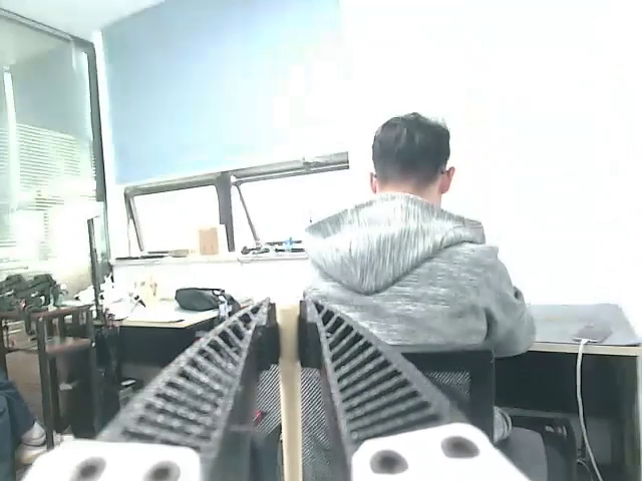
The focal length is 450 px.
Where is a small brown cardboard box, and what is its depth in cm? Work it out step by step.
Position in the image: (210, 241)
Opposite edges: (198, 242), (226, 238)
Size in pixels = √((226 − 198)² + (242 − 238)²) = 28 px
True size ≈ 16.7 cm
Depth = focal length × true size ÷ size in pixels = 450 × 16.7 ÷ 28 = 268.4 cm
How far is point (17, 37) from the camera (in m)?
2.712
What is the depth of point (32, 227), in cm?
263.3
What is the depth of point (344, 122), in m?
2.286
